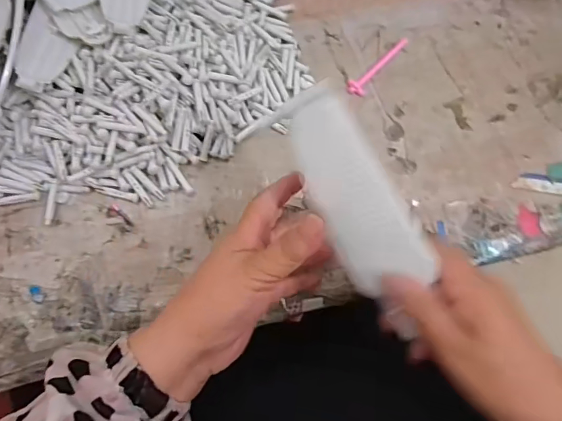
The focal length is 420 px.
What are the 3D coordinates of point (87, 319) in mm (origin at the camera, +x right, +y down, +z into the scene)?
(-159, 87, 347)

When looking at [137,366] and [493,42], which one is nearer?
[137,366]

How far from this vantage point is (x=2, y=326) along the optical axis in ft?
1.12

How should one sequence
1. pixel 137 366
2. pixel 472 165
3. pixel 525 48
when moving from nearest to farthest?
pixel 137 366, pixel 472 165, pixel 525 48

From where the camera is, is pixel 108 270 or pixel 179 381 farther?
pixel 108 270

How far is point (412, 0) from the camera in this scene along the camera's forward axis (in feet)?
1.47

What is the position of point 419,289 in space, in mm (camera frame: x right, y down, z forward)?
(84, 46, 267)

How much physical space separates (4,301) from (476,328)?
35.3cm

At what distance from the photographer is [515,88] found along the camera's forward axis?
426 mm

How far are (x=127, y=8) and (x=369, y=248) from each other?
303mm

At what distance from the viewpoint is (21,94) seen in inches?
14.67

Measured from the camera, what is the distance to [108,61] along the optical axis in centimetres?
35.1

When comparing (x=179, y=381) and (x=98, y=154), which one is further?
(x=98, y=154)

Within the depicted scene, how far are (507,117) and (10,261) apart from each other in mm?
476

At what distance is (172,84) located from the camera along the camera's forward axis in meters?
0.36

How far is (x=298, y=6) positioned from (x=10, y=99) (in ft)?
0.98

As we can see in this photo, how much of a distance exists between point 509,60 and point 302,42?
217 mm

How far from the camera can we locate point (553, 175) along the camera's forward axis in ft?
1.32

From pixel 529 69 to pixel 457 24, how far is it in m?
0.09

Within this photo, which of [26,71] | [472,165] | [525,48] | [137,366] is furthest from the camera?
[525,48]

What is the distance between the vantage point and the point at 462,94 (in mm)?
421

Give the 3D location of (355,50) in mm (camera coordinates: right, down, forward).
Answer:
(78, -169, 427)

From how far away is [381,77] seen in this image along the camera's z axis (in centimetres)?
42.0
